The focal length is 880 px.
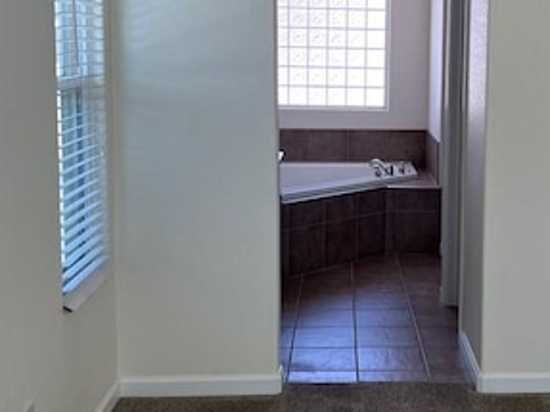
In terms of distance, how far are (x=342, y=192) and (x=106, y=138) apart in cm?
260

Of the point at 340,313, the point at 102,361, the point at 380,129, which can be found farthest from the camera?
the point at 380,129

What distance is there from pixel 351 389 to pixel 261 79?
134cm

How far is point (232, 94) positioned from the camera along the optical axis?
11.5 ft

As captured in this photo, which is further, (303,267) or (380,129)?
(380,129)

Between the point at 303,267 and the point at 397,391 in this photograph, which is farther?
the point at 303,267

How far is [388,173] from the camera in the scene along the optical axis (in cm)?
674

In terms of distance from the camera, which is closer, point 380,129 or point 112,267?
point 112,267

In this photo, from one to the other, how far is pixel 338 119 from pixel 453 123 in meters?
2.53

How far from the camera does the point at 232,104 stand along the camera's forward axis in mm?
3527

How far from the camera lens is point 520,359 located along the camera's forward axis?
3.61 meters

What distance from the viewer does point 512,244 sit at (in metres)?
3.53

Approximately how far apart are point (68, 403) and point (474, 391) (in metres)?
1.61

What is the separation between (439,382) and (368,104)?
3.87 meters

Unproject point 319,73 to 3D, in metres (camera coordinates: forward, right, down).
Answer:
(7.33, 0.37, -1.11)

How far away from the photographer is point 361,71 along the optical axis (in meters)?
7.28

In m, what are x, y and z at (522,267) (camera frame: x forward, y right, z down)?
(3.54, 1.01, 0.25)

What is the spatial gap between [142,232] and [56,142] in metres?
0.89

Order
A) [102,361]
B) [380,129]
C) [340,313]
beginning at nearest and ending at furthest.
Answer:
[102,361] → [340,313] → [380,129]

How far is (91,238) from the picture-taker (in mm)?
3375

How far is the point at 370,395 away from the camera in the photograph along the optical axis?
3639 mm

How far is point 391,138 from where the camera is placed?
7209 millimetres

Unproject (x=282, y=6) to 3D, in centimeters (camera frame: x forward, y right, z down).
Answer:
(730, 7, -166)
